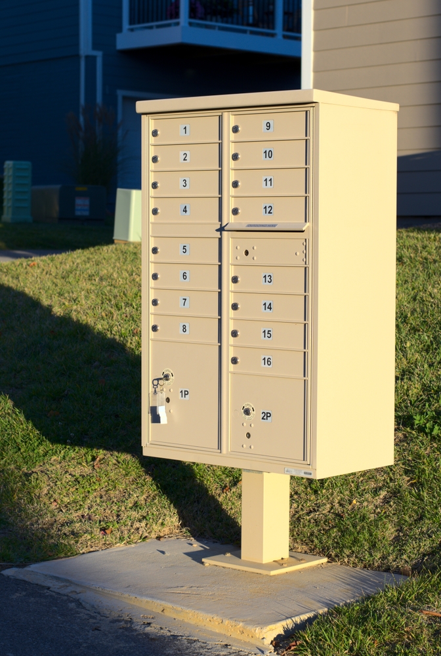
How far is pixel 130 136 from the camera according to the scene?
42375 millimetres

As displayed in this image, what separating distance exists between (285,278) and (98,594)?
1767 millimetres

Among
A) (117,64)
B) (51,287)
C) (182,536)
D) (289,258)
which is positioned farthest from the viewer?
(117,64)

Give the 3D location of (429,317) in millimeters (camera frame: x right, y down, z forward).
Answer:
(1555, -81, 12058)

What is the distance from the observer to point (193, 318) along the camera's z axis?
8306mm

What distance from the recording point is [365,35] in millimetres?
18877

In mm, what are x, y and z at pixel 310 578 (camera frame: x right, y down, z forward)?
(445, 1239, 7997)

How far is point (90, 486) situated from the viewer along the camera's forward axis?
1014 centimetres

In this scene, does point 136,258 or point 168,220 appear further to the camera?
point 136,258

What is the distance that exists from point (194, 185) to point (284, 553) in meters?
1.98

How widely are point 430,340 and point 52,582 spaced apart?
4201 mm

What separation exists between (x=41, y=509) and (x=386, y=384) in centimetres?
255

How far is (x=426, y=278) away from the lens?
13.5 meters

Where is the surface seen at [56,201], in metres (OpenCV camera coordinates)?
(-3.54, -2.72, 34.93)

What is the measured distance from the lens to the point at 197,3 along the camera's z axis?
124 feet

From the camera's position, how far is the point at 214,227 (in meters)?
8.04

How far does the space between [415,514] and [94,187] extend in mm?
26771

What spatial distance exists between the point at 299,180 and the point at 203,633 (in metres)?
2.11

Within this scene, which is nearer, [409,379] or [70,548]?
[70,548]

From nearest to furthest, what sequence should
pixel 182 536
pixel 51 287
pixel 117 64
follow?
1. pixel 182 536
2. pixel 51 287
3. pixel 117 64

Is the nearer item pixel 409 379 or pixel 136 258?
pixel 409 379

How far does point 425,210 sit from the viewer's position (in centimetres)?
1848

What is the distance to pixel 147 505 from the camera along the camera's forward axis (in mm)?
9836
